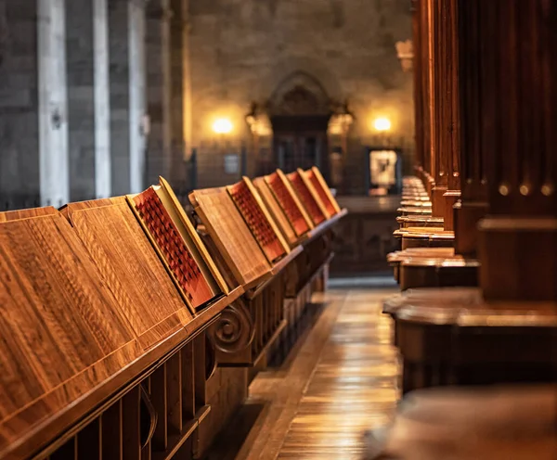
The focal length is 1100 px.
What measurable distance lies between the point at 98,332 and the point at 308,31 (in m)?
24.0

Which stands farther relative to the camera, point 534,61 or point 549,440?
point 534,61

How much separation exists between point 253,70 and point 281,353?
60.2ft

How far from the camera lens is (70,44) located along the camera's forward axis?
1928cm

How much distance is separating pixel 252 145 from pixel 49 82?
10739mm

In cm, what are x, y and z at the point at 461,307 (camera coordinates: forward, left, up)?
(232, -39, -16)

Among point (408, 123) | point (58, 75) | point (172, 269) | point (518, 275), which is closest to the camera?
point (518, 275)

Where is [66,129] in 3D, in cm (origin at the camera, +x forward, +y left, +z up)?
(1764, 341, 162)

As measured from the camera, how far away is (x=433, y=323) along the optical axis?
7.14 feet

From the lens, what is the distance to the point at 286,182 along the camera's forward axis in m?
9.60

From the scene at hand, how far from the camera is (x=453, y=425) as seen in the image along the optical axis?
1.73 meters

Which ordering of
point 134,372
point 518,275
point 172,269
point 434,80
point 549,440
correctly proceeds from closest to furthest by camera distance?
1. point 549,440
2. point 518,275
3. point 134,372
4. point 172,269
5. point 434,80

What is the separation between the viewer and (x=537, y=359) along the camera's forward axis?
2096 millimetres

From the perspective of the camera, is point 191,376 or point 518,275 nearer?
point 518,275

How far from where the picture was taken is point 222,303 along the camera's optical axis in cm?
485

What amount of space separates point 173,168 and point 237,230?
2064cm

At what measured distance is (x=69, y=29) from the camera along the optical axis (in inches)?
762

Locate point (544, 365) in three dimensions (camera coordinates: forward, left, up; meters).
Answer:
(2.11, -0.51, -0.26)

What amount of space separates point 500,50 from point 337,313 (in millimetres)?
9323

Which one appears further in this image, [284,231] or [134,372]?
[284,231]

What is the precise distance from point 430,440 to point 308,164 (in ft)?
82.3

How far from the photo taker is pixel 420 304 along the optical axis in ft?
7.86

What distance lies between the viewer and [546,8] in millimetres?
2359
